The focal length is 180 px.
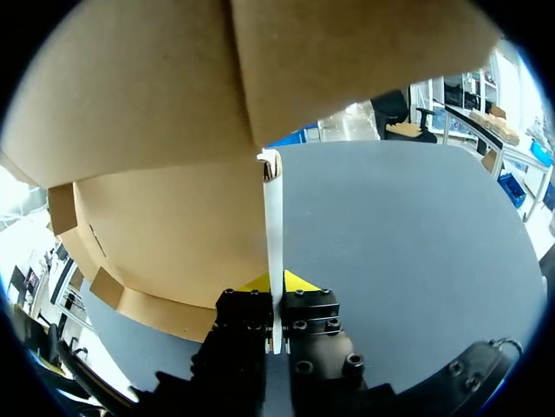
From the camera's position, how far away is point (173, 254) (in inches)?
4.64

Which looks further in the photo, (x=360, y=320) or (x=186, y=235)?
(x=360, y=320)

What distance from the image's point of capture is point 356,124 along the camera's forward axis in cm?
271.9

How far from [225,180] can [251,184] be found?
0.043 feet

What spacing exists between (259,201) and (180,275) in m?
0.102

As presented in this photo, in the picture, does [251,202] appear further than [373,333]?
No

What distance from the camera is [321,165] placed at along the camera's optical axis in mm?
412

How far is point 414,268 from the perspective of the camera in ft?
0.570

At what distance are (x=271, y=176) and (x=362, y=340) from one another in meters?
0.183

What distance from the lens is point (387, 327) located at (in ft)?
0.449

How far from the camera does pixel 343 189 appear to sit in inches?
12.79

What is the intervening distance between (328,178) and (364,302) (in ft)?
0.842

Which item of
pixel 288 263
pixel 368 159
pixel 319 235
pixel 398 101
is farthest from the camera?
pixel 398 101

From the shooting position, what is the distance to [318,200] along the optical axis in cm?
32.0

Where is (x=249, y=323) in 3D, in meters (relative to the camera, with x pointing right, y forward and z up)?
(-0.012, 0.065, -0.048)

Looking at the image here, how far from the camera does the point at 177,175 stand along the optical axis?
0.277ft

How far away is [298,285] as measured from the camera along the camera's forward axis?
94 millimetres

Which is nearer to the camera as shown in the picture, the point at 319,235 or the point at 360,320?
the point at 360,320

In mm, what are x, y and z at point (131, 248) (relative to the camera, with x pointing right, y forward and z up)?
(-132, 121, -36)

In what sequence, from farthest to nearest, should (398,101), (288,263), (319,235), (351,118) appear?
(351,118)
(398,101)
(319,235)
(288,263)

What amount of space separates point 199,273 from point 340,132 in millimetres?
2915

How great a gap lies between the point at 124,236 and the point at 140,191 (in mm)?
63

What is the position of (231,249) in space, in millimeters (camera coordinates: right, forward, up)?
(-29, 110, -26)
